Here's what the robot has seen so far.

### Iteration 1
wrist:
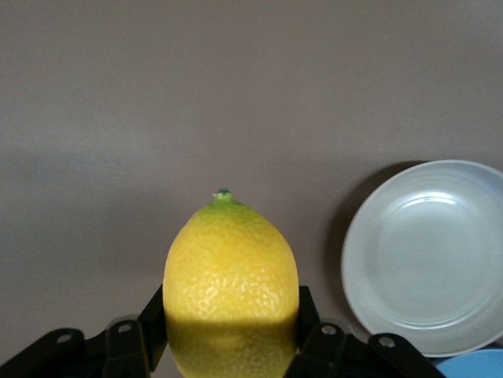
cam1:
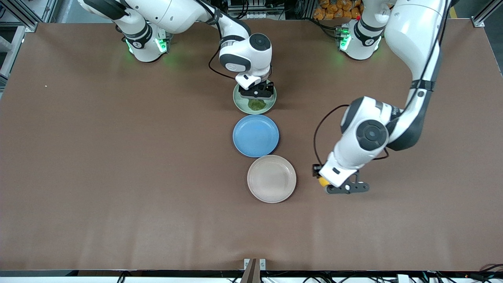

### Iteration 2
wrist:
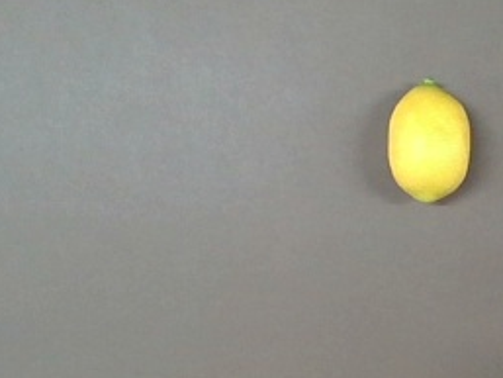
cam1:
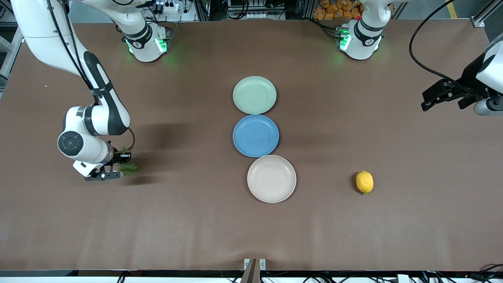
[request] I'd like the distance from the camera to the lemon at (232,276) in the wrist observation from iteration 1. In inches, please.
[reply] Approx. 4.7 inches
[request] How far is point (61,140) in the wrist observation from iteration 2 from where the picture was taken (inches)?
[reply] Approx. 25.9 inches
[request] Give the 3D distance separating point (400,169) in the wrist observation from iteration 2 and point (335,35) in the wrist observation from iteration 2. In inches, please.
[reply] Approx. 4.9 inches
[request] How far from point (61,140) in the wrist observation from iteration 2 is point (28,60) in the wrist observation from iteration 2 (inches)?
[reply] Approx. 2.7 inches
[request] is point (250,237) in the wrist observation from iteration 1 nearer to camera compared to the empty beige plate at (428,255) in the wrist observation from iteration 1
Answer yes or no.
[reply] Yes
